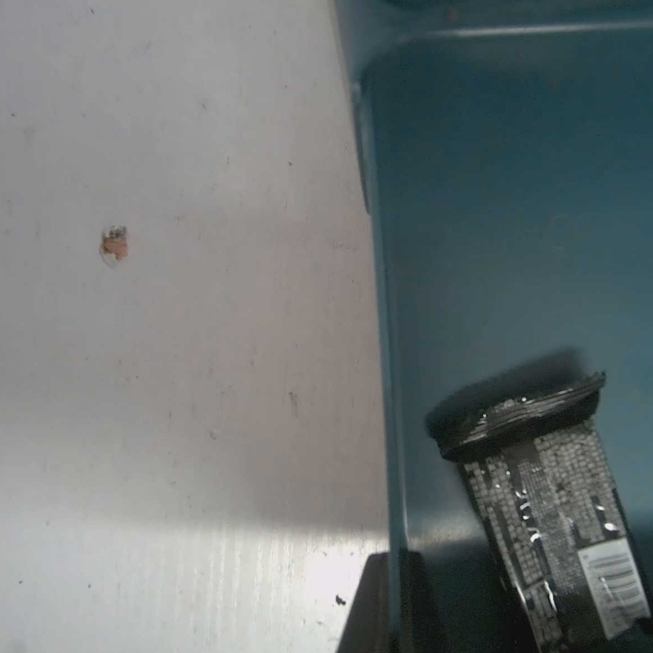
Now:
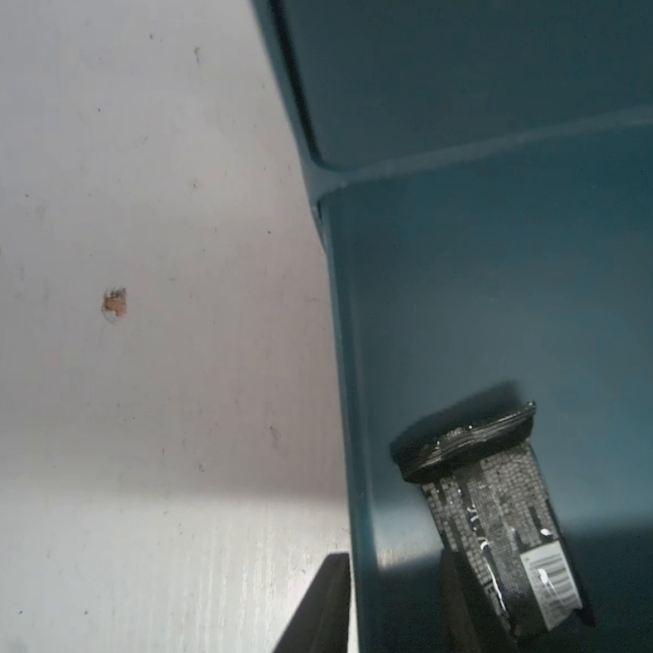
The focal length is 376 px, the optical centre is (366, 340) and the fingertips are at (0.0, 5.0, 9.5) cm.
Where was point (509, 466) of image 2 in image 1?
[570, 447]
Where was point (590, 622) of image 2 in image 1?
out of view
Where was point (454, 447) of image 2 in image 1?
[503, 422]
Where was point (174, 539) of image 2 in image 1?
[183, 512]
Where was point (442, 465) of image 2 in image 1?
[488, 442]
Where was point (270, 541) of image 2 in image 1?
[289, 518]
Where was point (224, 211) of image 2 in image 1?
[238, 137]
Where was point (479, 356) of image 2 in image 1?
[537, 317]
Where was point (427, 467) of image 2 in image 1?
[469, 444]
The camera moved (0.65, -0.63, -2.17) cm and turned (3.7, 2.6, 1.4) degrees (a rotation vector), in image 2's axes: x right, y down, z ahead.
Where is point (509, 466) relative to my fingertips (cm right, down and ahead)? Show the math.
In image 1: (570, 447)
Lens distortion: small
Without the rotation = (570, 447) rotated by (-3.7, -2.6, -1.4) degrees = (555, 466)
Shift in x = 555 - 509 = 46 px
Pixels from centre = 555 - 366 = 189 px
Depth = (focal length * move right - pixels from centre * move ahead) / shift = (376 * 0.65 - 189 * (-2.17)) / 46 = (244.4 - (-410.13)) / 46 = 654.53 / 46 = 14.2 cm
Right of the camera: about 5.4 cm
Down from the camera: about 4.4 cm
Offset = (right, down, depth) - fingertips = (5.4, 4.4, 14.2) - (0.0, 5.0, 9.5) = (5.4, -0.6, 4.7) cm
If I closed now, would that point be between the fingertips? no
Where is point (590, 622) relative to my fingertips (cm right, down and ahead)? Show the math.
In image 1: out of view, so can't triangulate
Estimated depth: about 14.1 cm
Right of the camera: about 8.4 cm
Down from the camera: about 9.9 cm
Offset = (right, down, depth) - fingertips = (8.4, 9.9, 14.1) - (0.0, 5.0, 9.5) = (8.4, 4.9, 4.6) cm
If I closed now, would that point be between the fingertips? no
